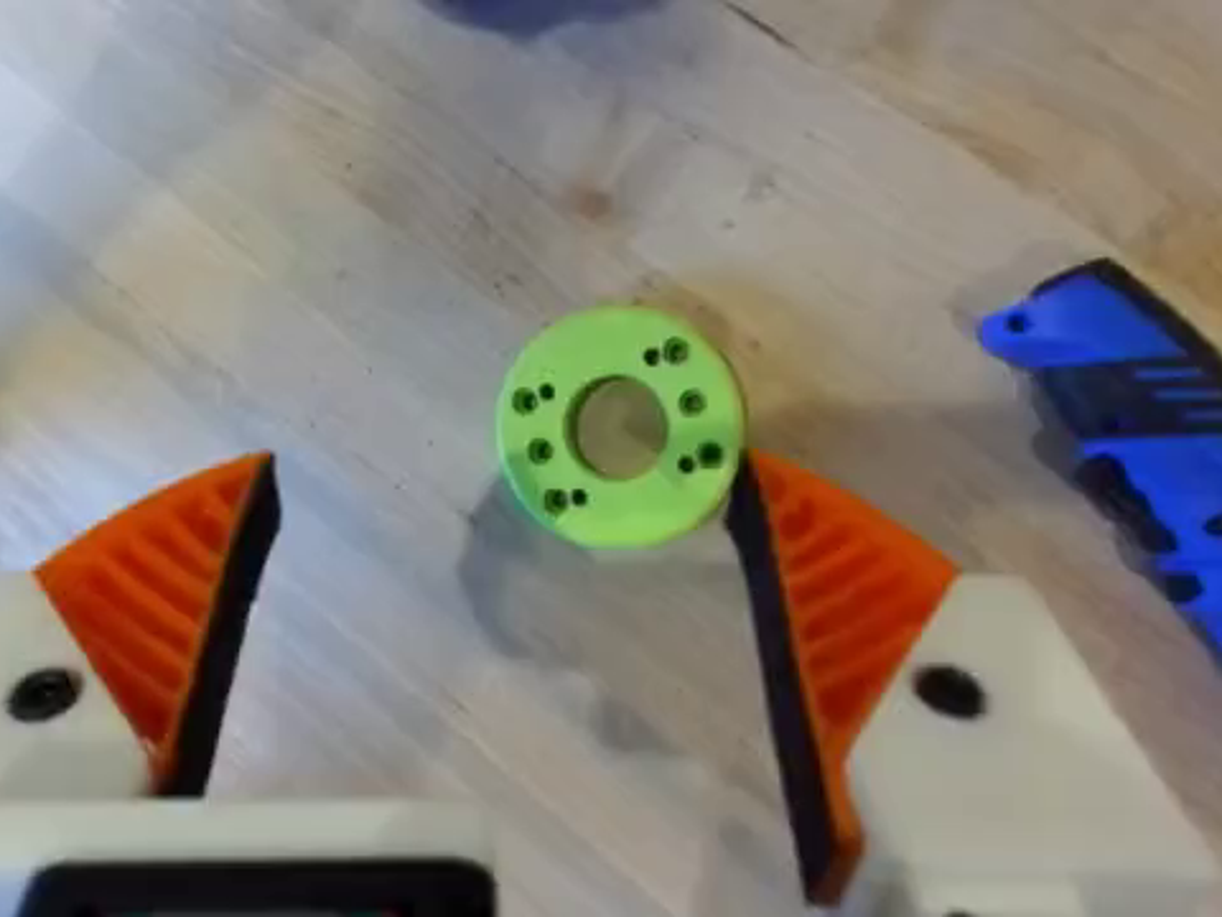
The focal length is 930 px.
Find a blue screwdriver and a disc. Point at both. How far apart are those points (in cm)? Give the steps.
Blue screwdriver: at (1164, 459), depth ~ 28.1 cm
Disc: at (622, 459), depth ~ 34.9 cm
Difference across the image ~ 15.4 cm
Depth difference = 34.9 - 28.1 = 6.8 cm
Distance = sqrt(difference across the image**2 + depth difference**2) = sqrt(15.4**2 + 6.8**2) = 16.8 cm
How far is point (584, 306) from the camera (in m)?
0.358
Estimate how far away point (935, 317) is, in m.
0.326
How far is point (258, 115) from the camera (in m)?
0.389
